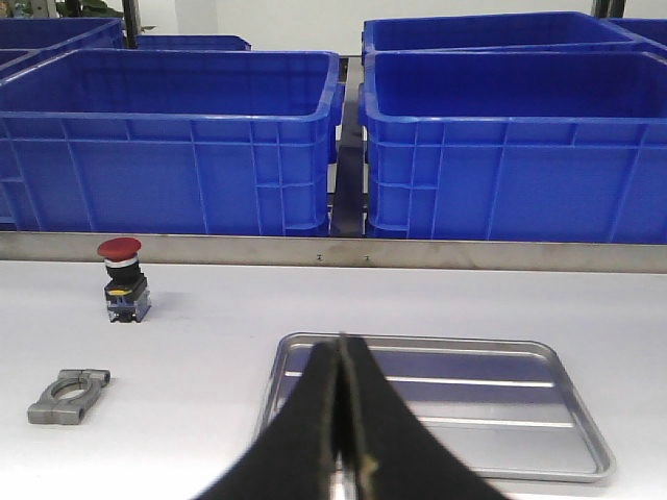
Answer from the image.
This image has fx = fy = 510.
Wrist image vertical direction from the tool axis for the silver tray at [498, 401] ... down
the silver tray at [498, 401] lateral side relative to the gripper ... right
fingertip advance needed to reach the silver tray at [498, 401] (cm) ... 21.3
